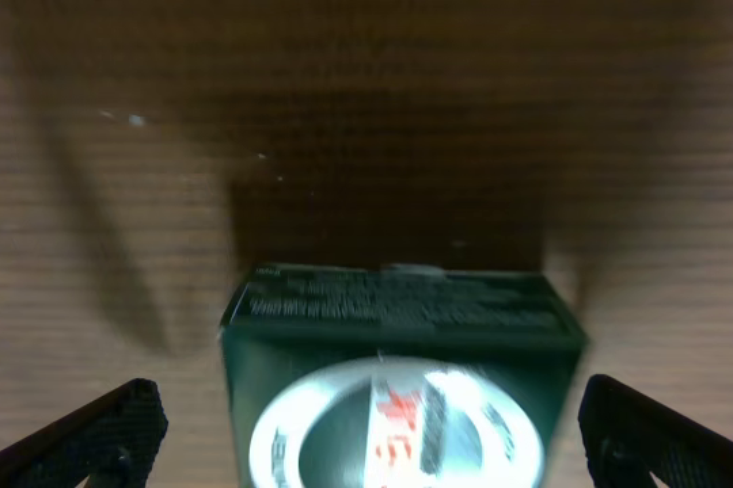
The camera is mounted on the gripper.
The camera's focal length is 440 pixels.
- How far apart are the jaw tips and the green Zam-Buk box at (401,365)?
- 0.03 m.
